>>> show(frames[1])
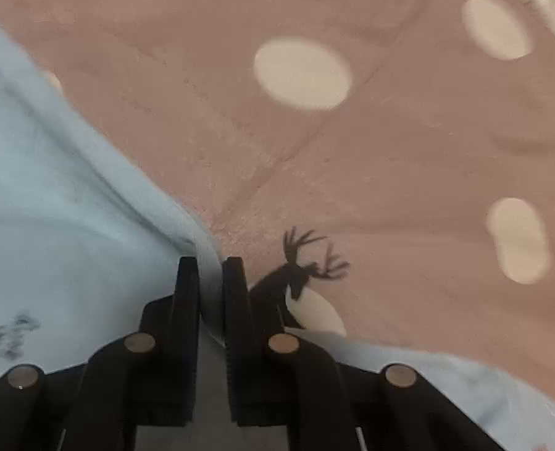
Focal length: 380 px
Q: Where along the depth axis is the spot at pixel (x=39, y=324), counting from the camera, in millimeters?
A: 133
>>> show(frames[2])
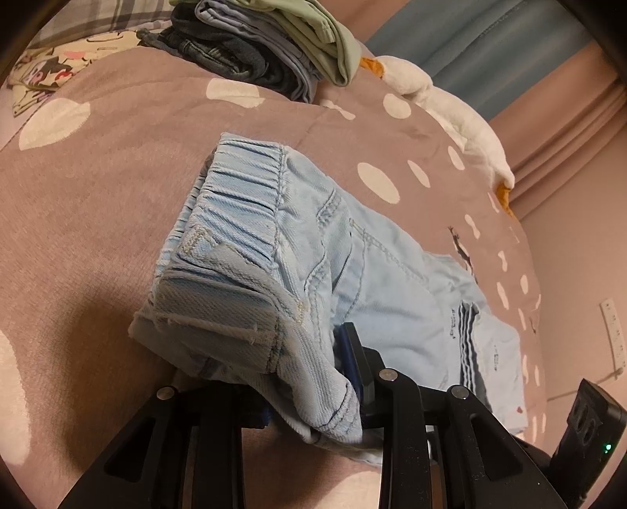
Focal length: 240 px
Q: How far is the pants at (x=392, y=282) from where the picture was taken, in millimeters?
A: 138
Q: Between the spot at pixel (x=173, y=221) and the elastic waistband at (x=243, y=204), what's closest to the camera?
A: elastic waistband at (x=243, y=204)
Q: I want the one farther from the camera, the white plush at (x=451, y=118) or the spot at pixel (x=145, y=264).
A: white plush at (x=451, y=118)
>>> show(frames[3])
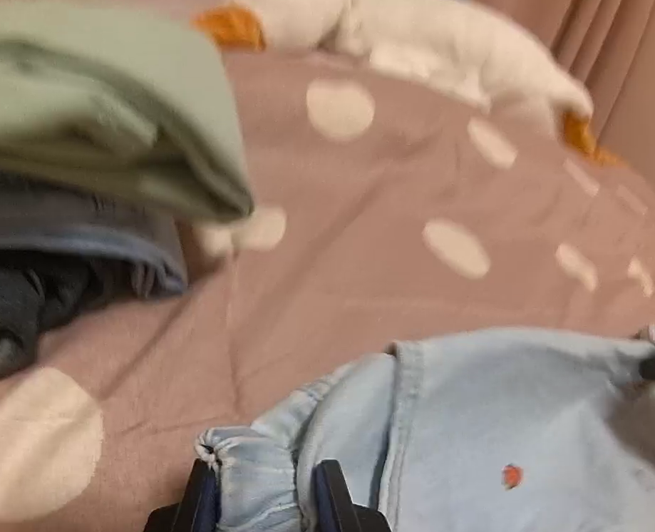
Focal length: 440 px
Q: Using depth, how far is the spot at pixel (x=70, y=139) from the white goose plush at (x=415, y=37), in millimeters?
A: 640
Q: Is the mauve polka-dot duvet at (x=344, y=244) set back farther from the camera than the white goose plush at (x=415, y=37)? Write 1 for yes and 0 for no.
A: 0
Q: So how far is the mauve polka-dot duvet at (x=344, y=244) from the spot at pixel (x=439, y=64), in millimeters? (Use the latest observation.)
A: 469
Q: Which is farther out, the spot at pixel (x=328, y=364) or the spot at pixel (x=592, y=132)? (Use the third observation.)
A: spot at pixel (x=592, y=132)
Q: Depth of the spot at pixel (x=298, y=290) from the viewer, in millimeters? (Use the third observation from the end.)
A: 180
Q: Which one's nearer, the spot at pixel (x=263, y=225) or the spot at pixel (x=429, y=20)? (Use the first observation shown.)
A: spot at pixel (x=263, y=225)
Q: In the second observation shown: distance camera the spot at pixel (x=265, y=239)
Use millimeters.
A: 79
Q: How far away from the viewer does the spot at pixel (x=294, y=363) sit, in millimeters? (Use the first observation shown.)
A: 77
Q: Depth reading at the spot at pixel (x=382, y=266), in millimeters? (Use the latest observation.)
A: 308
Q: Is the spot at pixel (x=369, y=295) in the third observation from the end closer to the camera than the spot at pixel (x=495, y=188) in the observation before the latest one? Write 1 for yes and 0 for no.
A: 1
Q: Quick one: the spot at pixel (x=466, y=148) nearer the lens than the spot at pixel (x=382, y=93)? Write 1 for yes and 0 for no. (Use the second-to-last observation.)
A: 0
